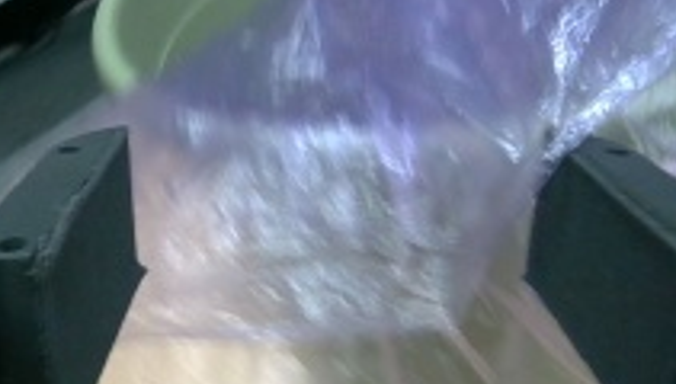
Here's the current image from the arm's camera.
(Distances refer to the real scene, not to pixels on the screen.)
point (11, 363) ↔ point (62, 91) distance	1.97 metres.
point (193, 382) vs point (24, 132) nearer	Point (193, 382).
range to point (14, 20)	2.06 metres.
distance point (65, 104) to point (43, 382)	1.90 metres.
point (14, 20) to point (24, 132) dist	0.51 metres.
